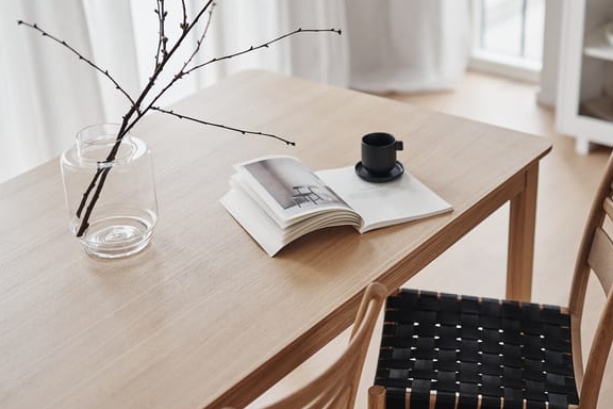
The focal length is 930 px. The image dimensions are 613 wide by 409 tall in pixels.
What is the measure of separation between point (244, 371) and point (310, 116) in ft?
3.15

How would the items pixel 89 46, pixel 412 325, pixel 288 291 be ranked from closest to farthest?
pixel 288 291 → pixel 412 325 → pixel 89 46

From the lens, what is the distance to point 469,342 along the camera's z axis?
1898mm

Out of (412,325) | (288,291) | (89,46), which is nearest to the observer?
(288,291)

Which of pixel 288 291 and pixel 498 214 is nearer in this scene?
pixel 288 291

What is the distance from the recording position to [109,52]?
3.19 m

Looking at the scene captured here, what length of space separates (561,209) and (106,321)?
2068 millimetres

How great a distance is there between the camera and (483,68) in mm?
4393

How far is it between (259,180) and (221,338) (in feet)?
1.46

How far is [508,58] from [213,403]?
330cm

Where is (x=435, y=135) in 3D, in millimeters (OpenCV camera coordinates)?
(301, -160, 2168)

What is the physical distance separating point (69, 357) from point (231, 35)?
2325 millimetres

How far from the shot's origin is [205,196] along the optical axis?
6.42ft

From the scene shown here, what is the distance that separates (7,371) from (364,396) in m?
1.17

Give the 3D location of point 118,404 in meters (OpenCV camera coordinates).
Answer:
(-0.28, 0.30, 1.39)

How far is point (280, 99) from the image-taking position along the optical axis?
2.39 meters

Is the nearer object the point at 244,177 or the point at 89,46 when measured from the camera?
the point at 244,177

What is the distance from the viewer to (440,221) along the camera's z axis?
1839mm

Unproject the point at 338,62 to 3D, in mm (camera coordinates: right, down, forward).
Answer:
(142, -622, 4082)

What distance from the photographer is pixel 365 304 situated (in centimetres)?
145

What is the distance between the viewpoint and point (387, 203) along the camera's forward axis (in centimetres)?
188

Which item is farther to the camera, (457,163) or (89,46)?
(89,46)

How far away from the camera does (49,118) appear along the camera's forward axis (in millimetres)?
3078
